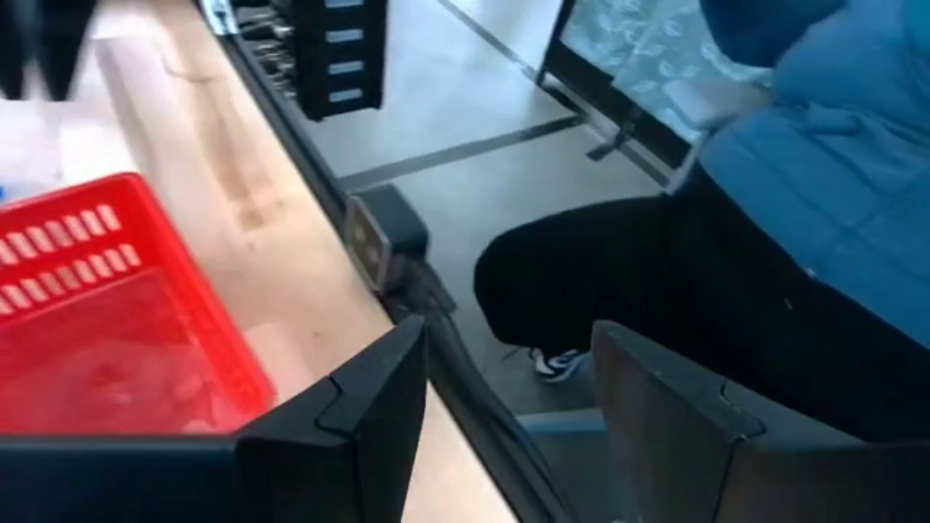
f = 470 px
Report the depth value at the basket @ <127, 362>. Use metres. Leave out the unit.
0.23

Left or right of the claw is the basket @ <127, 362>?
left

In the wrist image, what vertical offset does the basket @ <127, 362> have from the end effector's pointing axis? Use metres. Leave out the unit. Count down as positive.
0.07

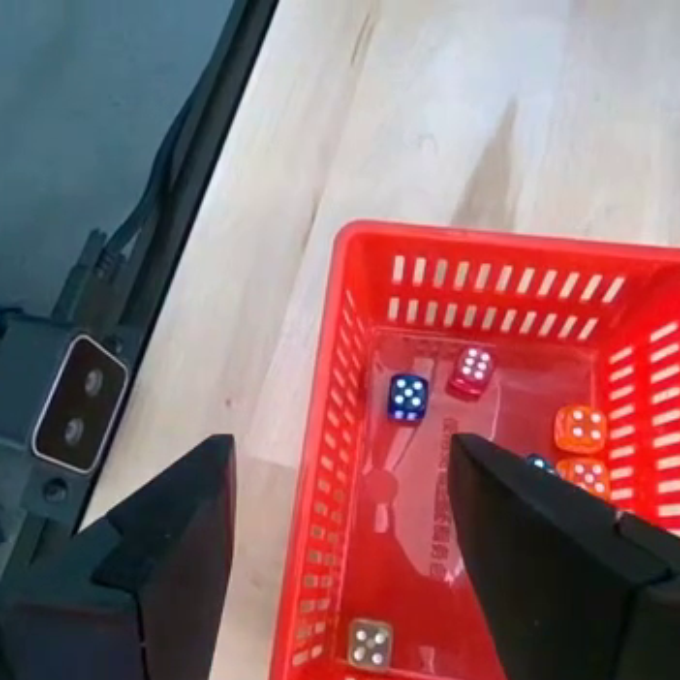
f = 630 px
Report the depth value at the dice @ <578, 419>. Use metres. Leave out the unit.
0.22

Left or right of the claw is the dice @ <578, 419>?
right

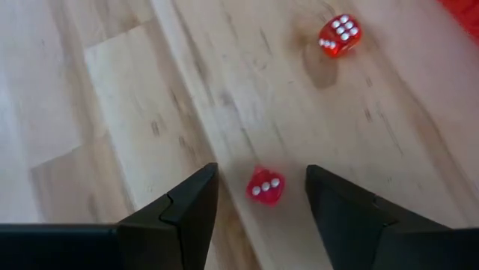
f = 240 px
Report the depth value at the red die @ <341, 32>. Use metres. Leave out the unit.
0.11

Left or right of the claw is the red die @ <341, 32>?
right

